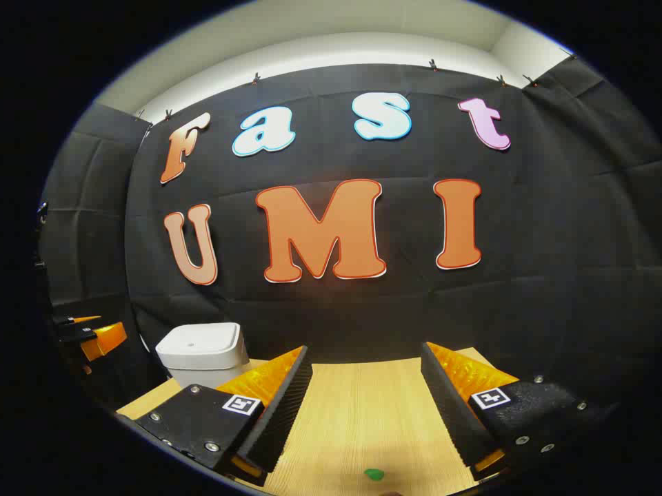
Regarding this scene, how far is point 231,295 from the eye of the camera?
2.296ft

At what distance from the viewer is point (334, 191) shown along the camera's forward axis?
1.995ft

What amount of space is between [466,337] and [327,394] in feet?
1.707

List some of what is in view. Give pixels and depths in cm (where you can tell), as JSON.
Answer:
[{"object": "bin", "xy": [201, 353], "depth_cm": 34.8}, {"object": "small green scrap", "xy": [373, 474]}, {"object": "wooden table", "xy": [363, 414], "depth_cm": 41.3}]

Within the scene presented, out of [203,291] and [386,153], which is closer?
[386,153]

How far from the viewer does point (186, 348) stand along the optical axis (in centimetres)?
35.8

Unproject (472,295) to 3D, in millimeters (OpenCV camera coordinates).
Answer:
(444, 169, 584)

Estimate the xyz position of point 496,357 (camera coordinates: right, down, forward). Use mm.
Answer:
(647, 502, 592)

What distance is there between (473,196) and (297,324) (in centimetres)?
72.2

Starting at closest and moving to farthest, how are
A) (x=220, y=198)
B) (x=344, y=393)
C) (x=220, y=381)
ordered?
(x=220, y=381)
(x=344, y=393)
(x=220, y=198)

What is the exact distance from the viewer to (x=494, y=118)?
489 millimetres

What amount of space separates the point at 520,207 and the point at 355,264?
59.7cm

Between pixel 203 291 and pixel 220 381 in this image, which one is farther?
pixel 203 291

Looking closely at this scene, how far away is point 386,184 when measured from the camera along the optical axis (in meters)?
0.583

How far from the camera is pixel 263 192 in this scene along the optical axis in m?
0.639

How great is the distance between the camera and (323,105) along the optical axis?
59.2cm

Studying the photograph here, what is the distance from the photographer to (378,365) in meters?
0.665

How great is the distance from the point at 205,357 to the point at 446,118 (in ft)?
3.210
